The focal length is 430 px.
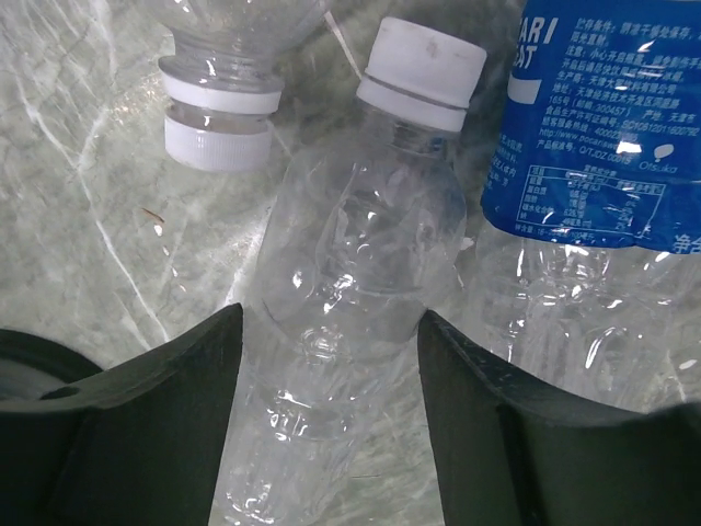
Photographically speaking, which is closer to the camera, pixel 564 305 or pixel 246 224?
pixel 246 224

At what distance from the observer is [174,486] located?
0.298ft

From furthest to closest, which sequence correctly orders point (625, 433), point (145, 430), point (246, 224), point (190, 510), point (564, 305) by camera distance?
point (564, 305) > point (246, 224) > point (190, 510) > point (145, 430) > point (625, 433)

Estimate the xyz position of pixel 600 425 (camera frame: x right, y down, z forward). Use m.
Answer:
(0.026, 0.016, 0.043)

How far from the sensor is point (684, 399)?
0.23 m

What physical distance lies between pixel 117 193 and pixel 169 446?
0.12 metres

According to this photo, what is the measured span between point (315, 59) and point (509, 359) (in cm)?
16.3

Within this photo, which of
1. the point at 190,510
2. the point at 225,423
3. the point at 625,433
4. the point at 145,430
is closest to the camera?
the point at 625,433

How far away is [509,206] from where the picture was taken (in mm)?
127

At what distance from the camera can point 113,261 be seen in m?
0.18

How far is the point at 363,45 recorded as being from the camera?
0.463 ft

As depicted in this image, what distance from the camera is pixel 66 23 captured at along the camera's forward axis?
138mm

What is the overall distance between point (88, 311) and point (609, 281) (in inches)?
9.41

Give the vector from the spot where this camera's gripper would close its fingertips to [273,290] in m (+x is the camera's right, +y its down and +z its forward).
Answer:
(-0.025, -0.007, 0.028)

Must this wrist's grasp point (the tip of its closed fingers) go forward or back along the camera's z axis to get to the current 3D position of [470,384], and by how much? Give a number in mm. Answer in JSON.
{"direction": "back", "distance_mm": 63}

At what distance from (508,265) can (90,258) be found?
0.18m

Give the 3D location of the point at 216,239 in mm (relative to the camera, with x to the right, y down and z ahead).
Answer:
(-55, -11, 179)

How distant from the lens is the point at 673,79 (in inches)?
3.87

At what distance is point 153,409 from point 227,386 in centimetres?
4.8

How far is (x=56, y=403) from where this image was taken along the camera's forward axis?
0.07 metres

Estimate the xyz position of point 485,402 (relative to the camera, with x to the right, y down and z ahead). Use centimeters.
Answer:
(2.4, 2.5, 7.6)

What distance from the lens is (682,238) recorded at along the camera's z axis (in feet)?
0.40

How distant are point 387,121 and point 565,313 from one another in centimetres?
13.1

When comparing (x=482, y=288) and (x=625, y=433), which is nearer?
(x=625, y=433)

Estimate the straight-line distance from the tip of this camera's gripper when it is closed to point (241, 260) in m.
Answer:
0.06

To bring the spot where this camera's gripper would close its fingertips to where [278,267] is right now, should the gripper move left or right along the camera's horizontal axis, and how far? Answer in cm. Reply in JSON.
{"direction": "left", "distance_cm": 2.3}

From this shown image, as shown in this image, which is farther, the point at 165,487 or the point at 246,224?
the point at 246,224
